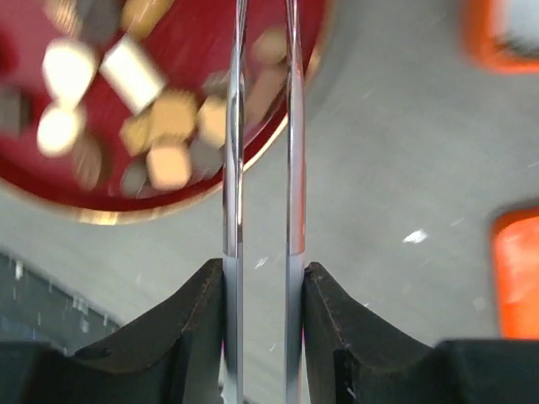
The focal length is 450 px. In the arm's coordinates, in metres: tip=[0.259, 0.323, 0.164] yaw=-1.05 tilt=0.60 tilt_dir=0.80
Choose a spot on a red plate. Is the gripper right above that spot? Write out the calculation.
Red plate: at (187, 44)
Going straight down, the gripper lands at: (307, 176)
Gap right in the picture: about -0.076 m
Gap up in the picture: about 0.081 m
Picture right, in the arm's axes = (cos(yaw), sin(yaw)) = (cos(-1.05), sin(-1.05)) = (0.498, -0.867)
Picture up, in the arm's axes = (-sin(yaw), cos(yaw)) = (0.867, 0.498)
Move = gap right * picture right + gap up * picture up = -0.076 * (0.498, -0.867) + 0.081 * (0.867, 0.498) = (0.032, 0.106) m
Goal = tip + move = (0.259, 0.323) + (0.032, 0.106) = (0.291, 0.429) m
Length of the move = sqrt(0.032^2 + 0.106^2) = 0.111 m
Lined up (within 0.02 m)? 0.111 >= 0.02, so no
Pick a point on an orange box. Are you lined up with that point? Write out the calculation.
Orange box: at (490, 52)
Going straight down, the gripper lands at: (307, 176)
Gap right in the picture: about 0.085 m
Gap up in the picture: about 0.074 m
Picture right, in the arm's axes = (cos(yaw), sin(yaw)) = (cos(-1.05), sin(-1.05)) = (0.498, -0.867)
Picture up, in the arm's axes = (-sin(yaw), cos(yaw)) = (0.867, 0.498)
Move = gap right * picture right + gap up * picture up = 0.085 * (0.498, -0.867) + 0.074 * (0.867, 0.498) = (0.106, -0.037) m
Goal = tip + move = (0.259, 0.323) + (0.106, -0.037) = (0.365, 0.286) m
Length of the move = sqrt(0.106^2 + (-0.037)^2) = 0.112 m
Lined up (within 0.02 m)? 0.112 >= 0.02, so no
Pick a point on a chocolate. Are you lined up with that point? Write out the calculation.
Chocolate: at (4, 100)
Going straight down, the gripper lands at: (307, 176)
Gap right in the picture: about -0.198 m
Gap up in the picture: about 0.048 m
Picture right, in the arm's axes = (cos(yaw), sin(yaw)) = (cos(-1.05), sin(-1.05)) = (0.498, -0.867)
Picture up, in the arm's axes = (-sin(yaw), cos(yaw)) = (0.867, 0.498)
Move = gap right * picture right + gap up * picture up = -0.198 * (0.498, -0.867) + 0.048 * (0.867, 0.498) = (-0.057, 0.196) m
Goal = tip + move = (0.259, 0.323) + (-0.057, 0.196) = (0.202, 0.519) m
Length of the move = sqrt((-0.057)^2 + 0.196^2) = 0.204 m
Lined up (within 0.02 m)? 0.204 >= 0.02, so no
